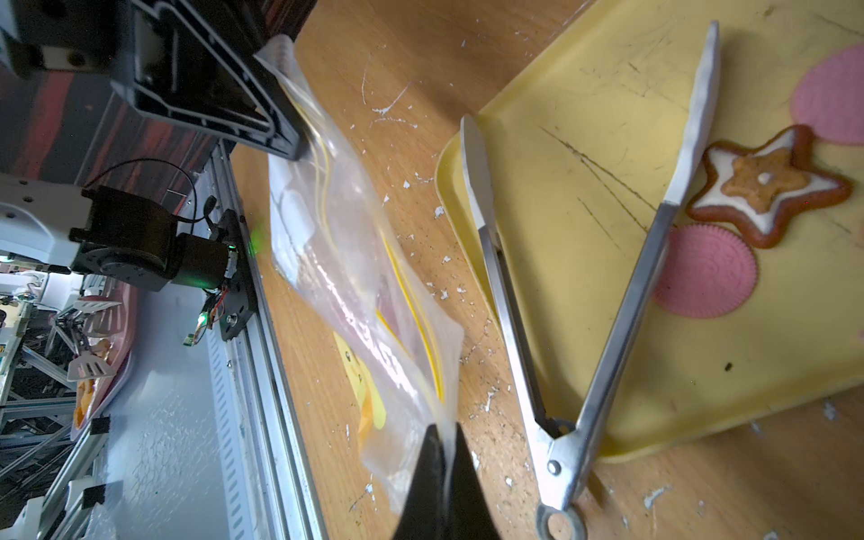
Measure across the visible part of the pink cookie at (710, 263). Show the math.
Physical size ≈ 4.2 cm
Opposite edges: (696, 317), (721, 227)
Apparent size = √((721 - 696)² + (317 - 227)²) = 93 px
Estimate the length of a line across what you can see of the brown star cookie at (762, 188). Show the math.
Physical size ≈ 4.3 cm
Opposite edges: (733, 143), (786, 225)
Apparent size = √((786 - 733)² + (225 - 143)²) = 98 px
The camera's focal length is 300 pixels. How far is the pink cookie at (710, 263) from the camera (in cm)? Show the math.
Depth = focal length × physical size / apparent size = 300 × 4.2 / 93 = 13.5 cm
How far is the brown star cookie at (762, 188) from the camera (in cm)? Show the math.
Depth = focal length × physical size / apparent size = 300 × 4.3 / 98 = 13.2 cm
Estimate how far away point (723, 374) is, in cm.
13.2
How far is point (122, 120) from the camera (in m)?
0.528
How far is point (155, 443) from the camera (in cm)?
44.9
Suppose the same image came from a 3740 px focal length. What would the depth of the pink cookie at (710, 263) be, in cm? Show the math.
Depth = focal length × physical size / apparent size = 3740 × 4.2 / 93 = 168.9 cm
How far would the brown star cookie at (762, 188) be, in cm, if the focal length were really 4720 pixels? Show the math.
Depth = focal length × physical size / apparent size = 4720 × 4.3 / 98 = 207.1 cm
